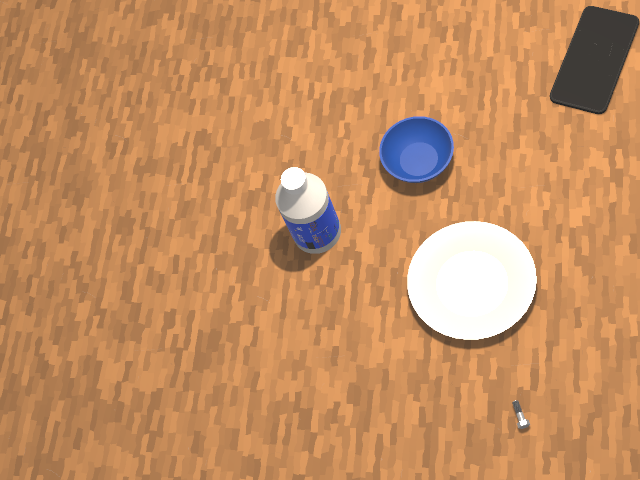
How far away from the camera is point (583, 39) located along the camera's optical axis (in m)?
1.527

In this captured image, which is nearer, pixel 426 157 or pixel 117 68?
pixel 426 157

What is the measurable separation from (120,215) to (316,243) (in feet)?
0.951

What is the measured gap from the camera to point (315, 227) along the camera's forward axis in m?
1.414

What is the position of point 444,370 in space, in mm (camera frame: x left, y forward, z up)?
(-149, 1379, -156)

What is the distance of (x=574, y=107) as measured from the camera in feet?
4.893

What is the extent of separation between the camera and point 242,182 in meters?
1.545

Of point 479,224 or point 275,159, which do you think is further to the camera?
point 275,159

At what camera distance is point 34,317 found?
59.76 inches

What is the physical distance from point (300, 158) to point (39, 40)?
1.539ft

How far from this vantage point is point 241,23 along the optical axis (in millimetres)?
1658

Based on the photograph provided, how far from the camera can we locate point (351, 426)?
137.1 centimetres

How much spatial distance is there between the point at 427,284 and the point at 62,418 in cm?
48.8

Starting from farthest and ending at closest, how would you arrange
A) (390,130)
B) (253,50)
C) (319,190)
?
(253,50) → (390,130) → (319,190)

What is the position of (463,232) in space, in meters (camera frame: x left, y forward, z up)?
(-0.179, 1.436, 0.009)

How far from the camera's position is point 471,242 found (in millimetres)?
1433

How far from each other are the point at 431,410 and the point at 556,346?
0.547 ft
